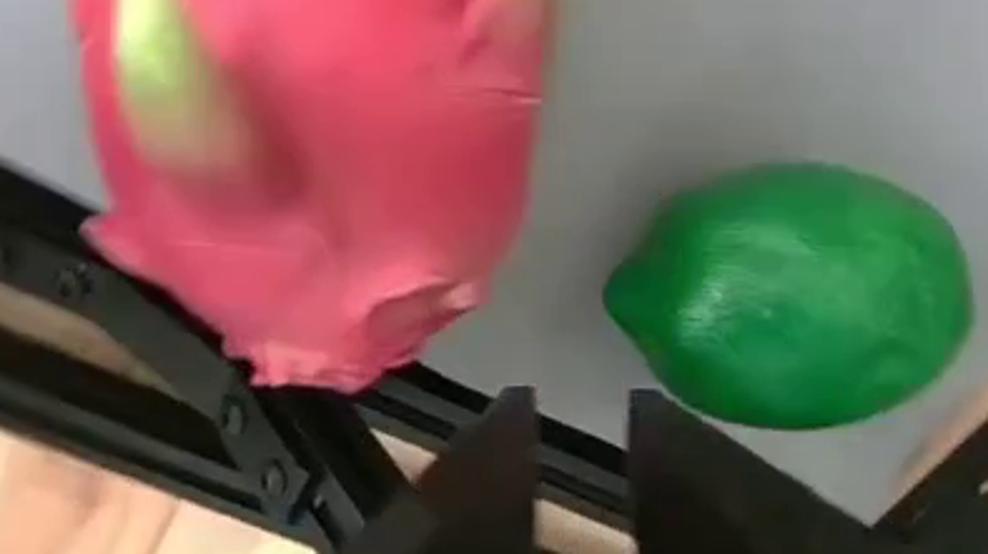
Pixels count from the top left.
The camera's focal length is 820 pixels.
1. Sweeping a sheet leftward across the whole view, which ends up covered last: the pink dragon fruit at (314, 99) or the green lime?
The pink dragon fruit.
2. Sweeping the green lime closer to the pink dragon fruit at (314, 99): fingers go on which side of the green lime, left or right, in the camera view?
Right.
